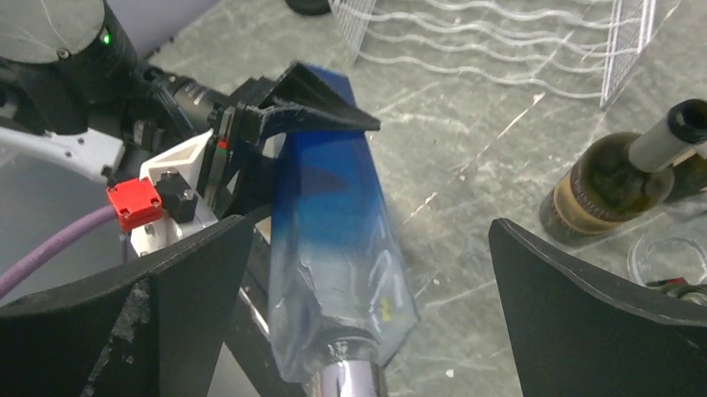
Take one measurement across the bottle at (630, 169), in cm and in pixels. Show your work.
Physical size ≈ 7.0 cm
Edges: (611, 135), (651, 208)
Size in pixels = √((651 - 611)² + (208 - 135)²) = 83 px
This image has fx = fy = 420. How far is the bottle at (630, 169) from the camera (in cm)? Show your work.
Distance from the camera = focal length · physical size / size in pixels = 420 · 7.0 / 83 = 35.4 cm
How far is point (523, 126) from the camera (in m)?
0.583
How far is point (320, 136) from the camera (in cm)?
29.7
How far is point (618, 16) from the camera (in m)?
0.599
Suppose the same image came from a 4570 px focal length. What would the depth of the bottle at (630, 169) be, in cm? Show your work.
Distance from the camera = focal length · physical size / size in pixels = 4570 · 7.0 / 83 = 385.4 cm
